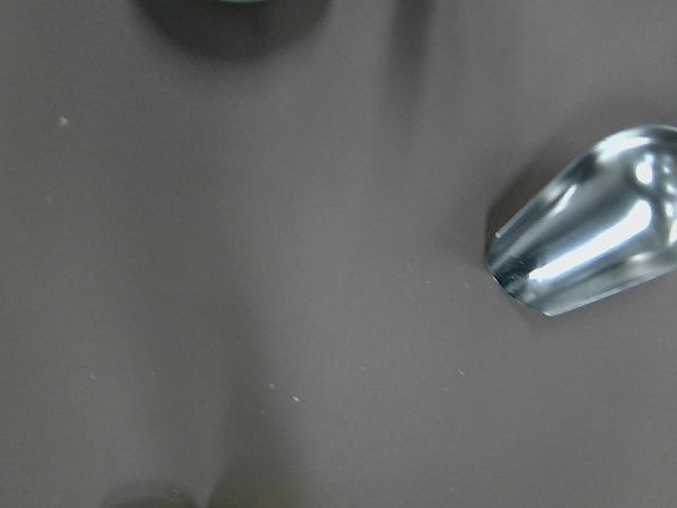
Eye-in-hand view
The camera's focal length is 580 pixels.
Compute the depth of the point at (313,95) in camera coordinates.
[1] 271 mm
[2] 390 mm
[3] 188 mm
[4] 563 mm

[2]

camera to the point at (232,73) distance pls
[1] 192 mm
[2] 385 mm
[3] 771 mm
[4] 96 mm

[2]

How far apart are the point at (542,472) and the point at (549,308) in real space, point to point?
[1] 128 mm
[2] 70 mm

[1]

